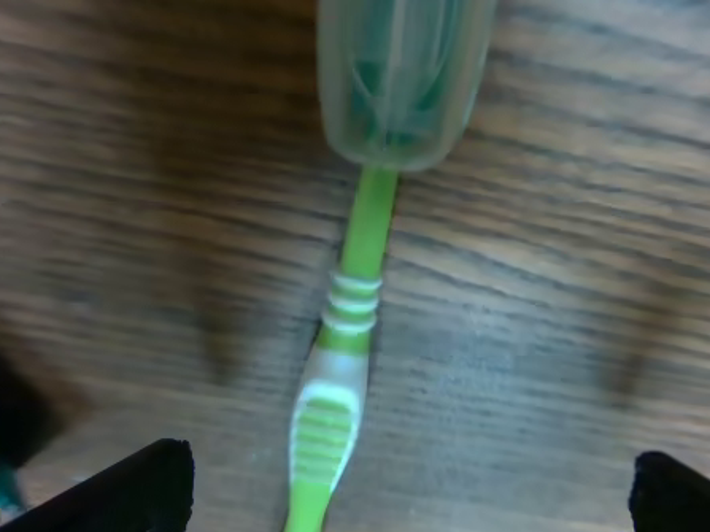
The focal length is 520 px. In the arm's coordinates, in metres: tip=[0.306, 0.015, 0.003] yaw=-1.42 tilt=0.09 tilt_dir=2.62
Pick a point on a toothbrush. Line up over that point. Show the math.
Toothbrush: at (337, 396)
Where the gripper would land: (409, 416)
Gap right in the image ~ -0.012 m
Gap up in the image ~ 0.015 m
Image right, in the arm's axes = (cos(yaw), sin(yaw)) = (cos(-1.42), sin(-1.42)) = (0.150, -0.989)
Image up, in the arm's axes = (-sin(yaw), cos(yaw)) = (0.989, 0.150)
Move = gap right * image right + gap up * image up = -0.012 * (0.150, -0.989) + 0.015 * (0.989, 0.150) = (0.013, 0.014) m
Goal = tip + move = (0.306, 0.015) + (0.013, 0.014) = (0.319, 0.029) m
Length of the move = sqrt(0.013**2 + 0.014**2) = 0.019 m
Lined up to begin with (within 0.02 m)? 0.019 < 0.02, so yes
